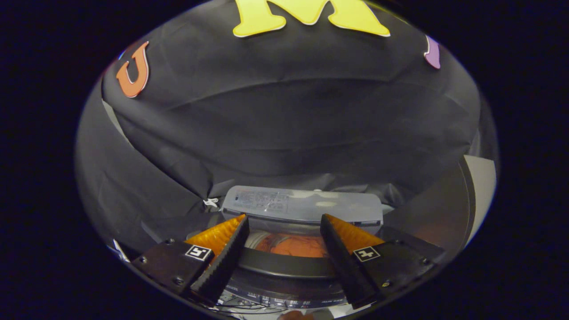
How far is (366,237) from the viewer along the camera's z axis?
0.09 meters

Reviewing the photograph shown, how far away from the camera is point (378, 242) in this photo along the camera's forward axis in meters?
0.08

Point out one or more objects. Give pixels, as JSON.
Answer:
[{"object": "washing machine", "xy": [285, 266]}]

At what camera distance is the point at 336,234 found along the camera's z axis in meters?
0.10
